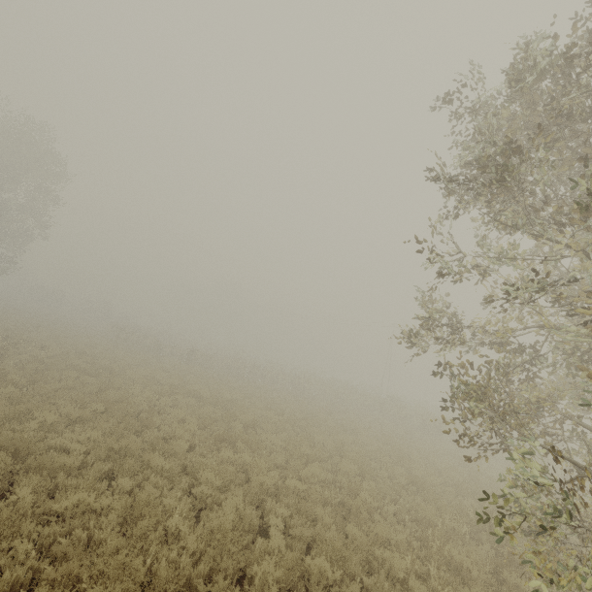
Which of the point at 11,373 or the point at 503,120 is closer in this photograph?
the point at 503,120

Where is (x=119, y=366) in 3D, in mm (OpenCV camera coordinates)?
(-10144, 4076, 17996)

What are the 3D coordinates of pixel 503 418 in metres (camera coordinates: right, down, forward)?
(3.89, 2.31, 5.80)

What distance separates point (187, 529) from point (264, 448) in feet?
18.0

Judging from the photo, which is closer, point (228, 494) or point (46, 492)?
point (46, 492)

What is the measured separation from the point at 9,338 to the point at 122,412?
12.7m

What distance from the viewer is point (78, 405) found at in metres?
10.6

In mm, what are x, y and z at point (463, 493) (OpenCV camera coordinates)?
(6504, 7686, 12015)

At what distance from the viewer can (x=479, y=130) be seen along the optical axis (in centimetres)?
542

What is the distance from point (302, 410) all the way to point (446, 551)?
1364 centimetres

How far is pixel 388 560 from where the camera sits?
20.8 feet

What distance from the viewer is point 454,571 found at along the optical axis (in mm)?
7060

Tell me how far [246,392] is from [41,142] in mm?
29037

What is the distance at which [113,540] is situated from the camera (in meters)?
5.20

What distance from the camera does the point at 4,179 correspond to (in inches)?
991

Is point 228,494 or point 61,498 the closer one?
point 61,498

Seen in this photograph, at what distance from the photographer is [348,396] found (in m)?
28.1

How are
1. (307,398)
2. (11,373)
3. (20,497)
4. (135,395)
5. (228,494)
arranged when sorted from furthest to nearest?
(307,398)
(135,395)
(11,373)
(228,494)
(20,497)

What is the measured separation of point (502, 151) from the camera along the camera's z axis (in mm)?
4844

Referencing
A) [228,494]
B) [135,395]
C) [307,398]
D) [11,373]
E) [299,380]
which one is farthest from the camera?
[299,380]

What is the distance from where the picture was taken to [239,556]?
549 cm

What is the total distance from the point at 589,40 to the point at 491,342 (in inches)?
217

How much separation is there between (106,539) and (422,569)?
627 cm
